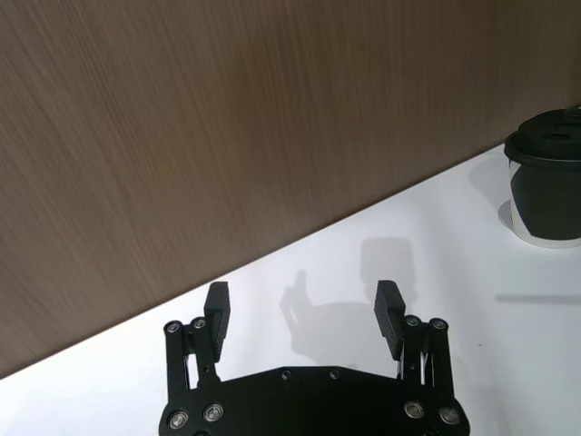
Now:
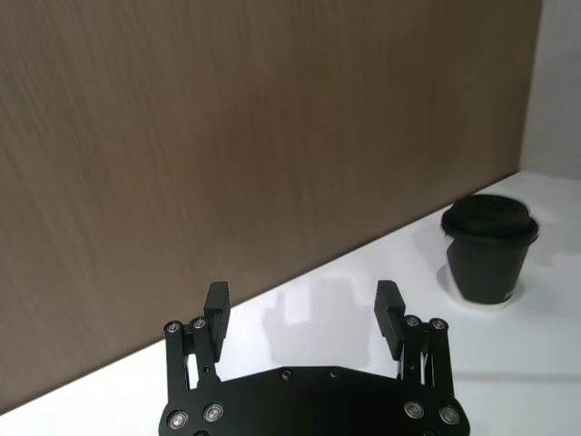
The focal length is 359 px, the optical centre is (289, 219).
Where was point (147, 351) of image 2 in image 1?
[189, 295]
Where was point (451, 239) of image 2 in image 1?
[517, 166]
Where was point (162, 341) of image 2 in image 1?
[204, 286]
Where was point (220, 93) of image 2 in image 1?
[242, 14]
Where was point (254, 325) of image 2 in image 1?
[295, 268]
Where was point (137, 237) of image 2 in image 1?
[169, 179]
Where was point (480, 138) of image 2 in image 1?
[557, 54]
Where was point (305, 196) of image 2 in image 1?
[345, 131]
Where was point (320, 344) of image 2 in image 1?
[365, 286]
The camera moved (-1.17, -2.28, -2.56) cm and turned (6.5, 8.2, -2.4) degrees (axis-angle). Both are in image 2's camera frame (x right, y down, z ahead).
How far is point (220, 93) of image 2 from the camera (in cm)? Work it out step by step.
In image 1: (242, 14)
Lens distortion: small
Without the rotation = (242, 14) rotated by (-6.5, -8.2, 2.4) degrees = (200, 58)
Disparity in y = 58 - 93 = -35 px
Pixels from centre = 58 - 219 = -161 px
Depth = (focal length * move down - pixels from centre * move ahead) / disparity = (359 * (-2.28) - (-161) * (-2.56)) / (-35) = (-818.52 - 412.16) / (-35) = -1230.68 / (-35) = 35.2 cm
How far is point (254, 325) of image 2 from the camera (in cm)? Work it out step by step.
In image 1: (295, 268)
Lens distortion: small
Without the rotation = (295, 268) rotated by (-6.5, -8.2, 2.4) degrees = (240, 310)
Disparity in y = 310 - 325 = -15 px
Pixels from centre = 310 - 219 = 91 px
Depth = (focal length * move down - pixels from centre * move ahead) / disparity = (359 * (-2.28) - 91 * (-2.56)) / (-15) = (-818.52 - (-232.96)) / (-15) = -585.56 / (-15) = 39.0 cm
